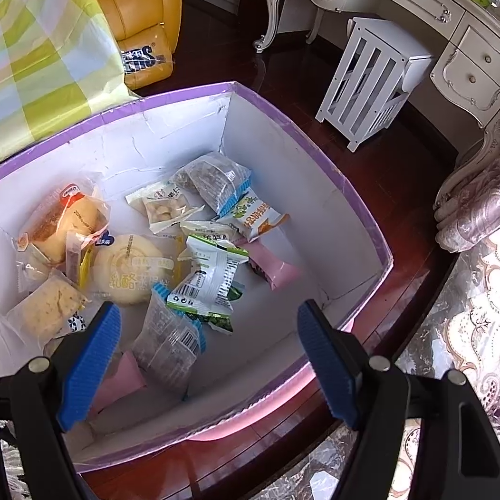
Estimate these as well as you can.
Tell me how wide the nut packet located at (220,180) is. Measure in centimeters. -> 7 cm
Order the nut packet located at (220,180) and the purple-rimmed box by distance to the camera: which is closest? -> The purple-rimmed box
